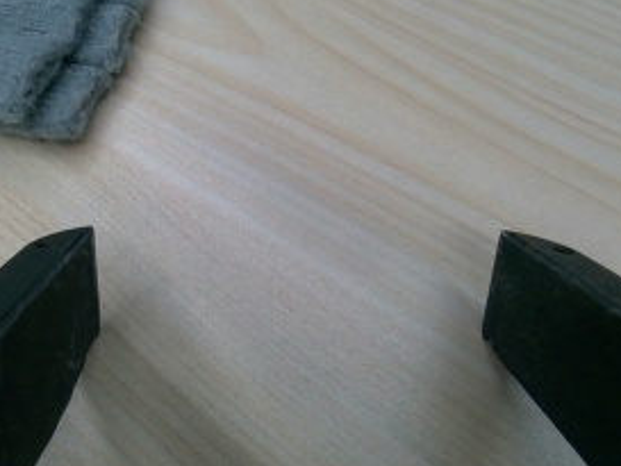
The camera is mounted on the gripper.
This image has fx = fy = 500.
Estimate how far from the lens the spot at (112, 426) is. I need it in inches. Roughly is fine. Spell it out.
four inches

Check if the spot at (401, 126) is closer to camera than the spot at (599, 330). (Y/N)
N

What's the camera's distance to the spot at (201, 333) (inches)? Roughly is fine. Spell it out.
four inches

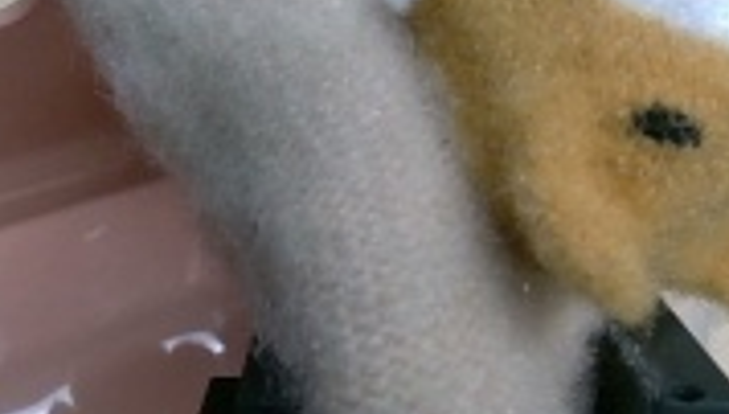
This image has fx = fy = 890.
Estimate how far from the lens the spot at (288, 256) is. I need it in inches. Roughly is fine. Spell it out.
three inches

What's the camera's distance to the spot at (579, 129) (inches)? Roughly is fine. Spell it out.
three inches

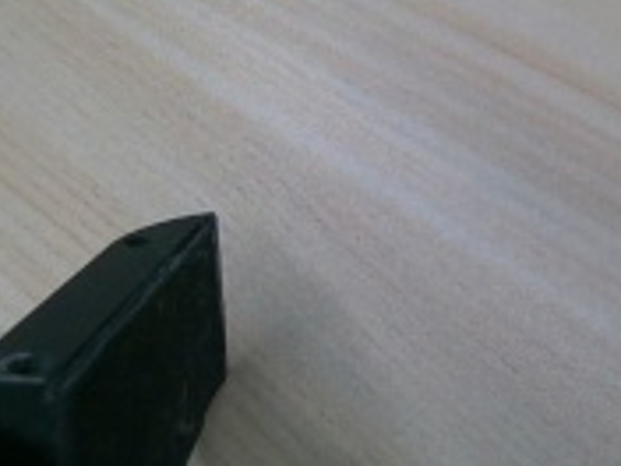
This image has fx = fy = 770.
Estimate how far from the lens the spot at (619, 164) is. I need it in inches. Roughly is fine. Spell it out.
four inches

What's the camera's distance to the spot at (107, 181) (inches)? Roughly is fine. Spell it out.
five inches

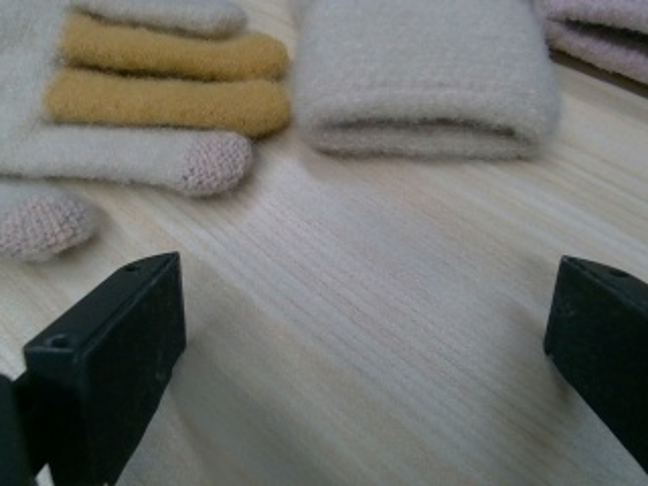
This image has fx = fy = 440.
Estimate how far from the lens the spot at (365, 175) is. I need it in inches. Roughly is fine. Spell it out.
five inches

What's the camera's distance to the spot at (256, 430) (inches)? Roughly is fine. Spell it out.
four inches

